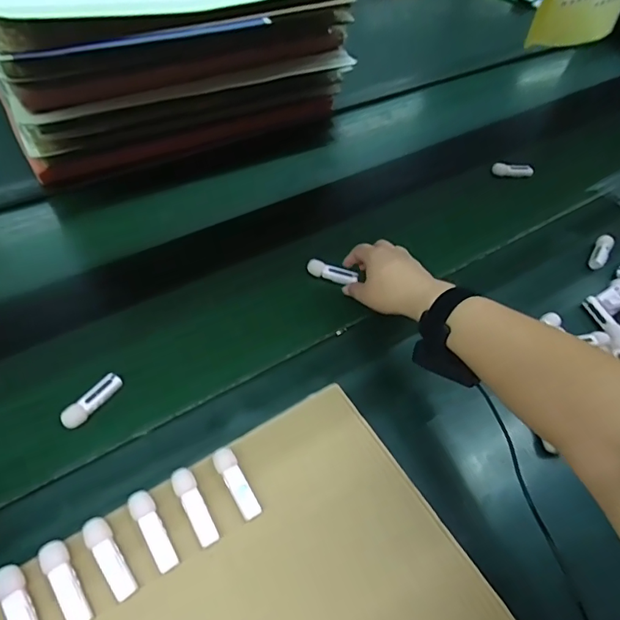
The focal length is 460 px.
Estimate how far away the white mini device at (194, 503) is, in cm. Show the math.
Opposite edges: (177, 469), (213, 543)
Physical size ≈ 7.0 cm
Apparent size = √((213 - 177)² + (543 - 469)²) = 82 px
Distance from the camera = focal length × physical size / apparent size = 460 × 7.0 / 82 = 39.3 cm
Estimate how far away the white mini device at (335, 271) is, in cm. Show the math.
Opposite edges: (306, 264), (357, 281)
Physical size ≈ 7.0 cm
Apparent size = √((357 - 306)² + (281 - 264)²) = 54 px
Distance from the camera = focal length × physical size / apparent size = 460 × 7.0 / 54 = 59.6 cm
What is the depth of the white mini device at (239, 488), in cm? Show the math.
Opposite edges: (218, 449), (256, 516)
Physical size ≈ 6.9 cm
Apparent size = √((256 - 218)² + (516 - 449)²) = 77 px
Distance from the camera = focal length × physical size / apparent size = 460 × 6.9 / 77 = 41.2 cm
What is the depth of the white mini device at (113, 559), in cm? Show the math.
Opposite edges: (89, 520), (128, 597)
Physical size ≈ 6.8 cm
Apparent size = √((128 - 89)² + (597 - 520)²) = 86 px
Distance from the camera = focal length × physical size / apparent size = 460 × 6.8 / 86 = 36.4 cm
